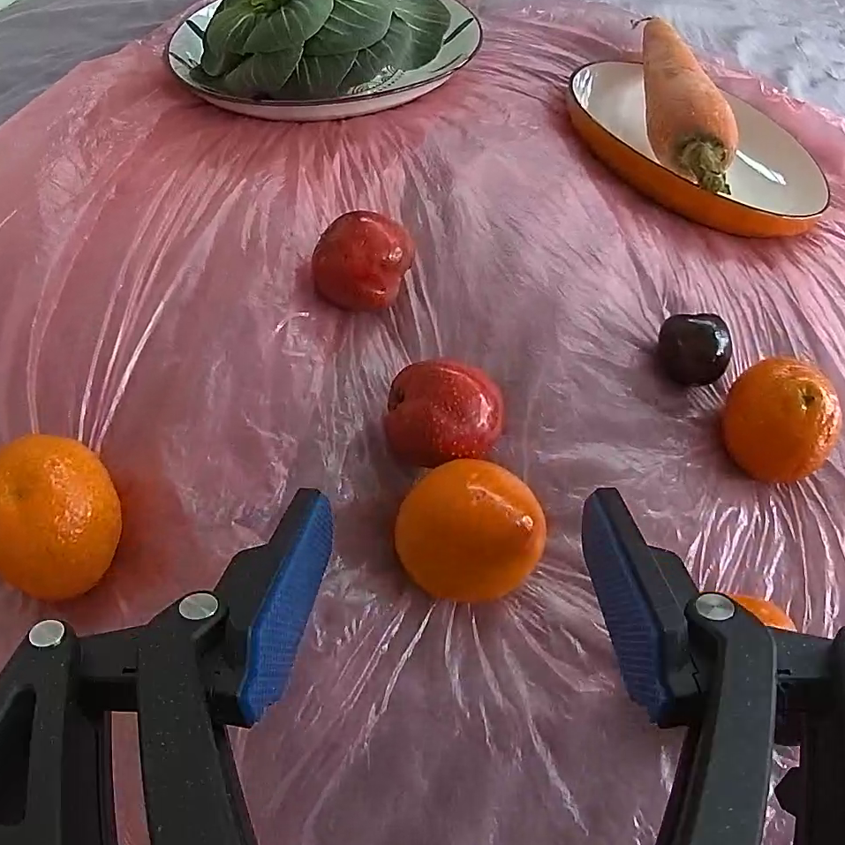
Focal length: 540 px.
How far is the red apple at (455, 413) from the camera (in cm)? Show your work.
True span ≈ 3.3 cm
Endpoints: (385, 413), (503, 413)
Span in the image = 503 − 385 = 118 px
Distance = focal length × true span ÷ span in the image = 540 × 3.3 ÷ 118 = 15.1 cm
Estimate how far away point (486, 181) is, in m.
0.223
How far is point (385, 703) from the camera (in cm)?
11.3
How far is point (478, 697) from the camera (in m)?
0.118
